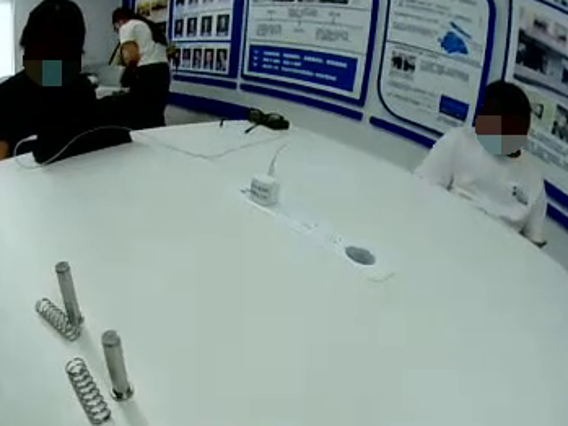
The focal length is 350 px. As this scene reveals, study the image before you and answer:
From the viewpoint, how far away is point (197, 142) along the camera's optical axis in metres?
0.792

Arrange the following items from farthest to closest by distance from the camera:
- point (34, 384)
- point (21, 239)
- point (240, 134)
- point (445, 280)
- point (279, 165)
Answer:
1. point (240, 134)
2. point (279, 165)
3. point (445, 280)
4. point (21, 239)
5. point (34, 384)

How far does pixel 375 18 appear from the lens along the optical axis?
195.2 centimetres

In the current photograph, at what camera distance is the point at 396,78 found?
79.23 inches

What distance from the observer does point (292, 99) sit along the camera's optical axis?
8.627 ft

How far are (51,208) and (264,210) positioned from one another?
1.009ft

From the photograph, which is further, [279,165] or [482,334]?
[279,165]

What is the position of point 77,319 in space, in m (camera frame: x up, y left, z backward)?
(-0.083, 0.167, -0.232)

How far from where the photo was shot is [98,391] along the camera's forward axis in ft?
0.595

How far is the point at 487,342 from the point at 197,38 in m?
3.566

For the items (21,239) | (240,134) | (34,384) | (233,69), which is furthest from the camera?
(233,69)

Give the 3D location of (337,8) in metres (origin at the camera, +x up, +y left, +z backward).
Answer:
(1.448, -0.454, -2.099)

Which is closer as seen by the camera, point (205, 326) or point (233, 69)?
point (205, 326)

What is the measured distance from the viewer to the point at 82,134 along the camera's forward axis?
0.629 meters

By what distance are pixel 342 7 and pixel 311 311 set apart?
2.381 meters

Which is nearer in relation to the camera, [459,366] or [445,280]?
[459,366]

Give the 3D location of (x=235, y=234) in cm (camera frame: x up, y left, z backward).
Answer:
(-2.7, 5.9, -41.4)

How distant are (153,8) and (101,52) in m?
1.125

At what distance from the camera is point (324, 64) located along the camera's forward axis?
232.3cm

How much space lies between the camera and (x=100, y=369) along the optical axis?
0.655ft

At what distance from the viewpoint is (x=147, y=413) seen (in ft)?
0.589

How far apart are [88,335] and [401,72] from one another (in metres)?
2.217

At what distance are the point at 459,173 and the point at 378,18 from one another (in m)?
1.346
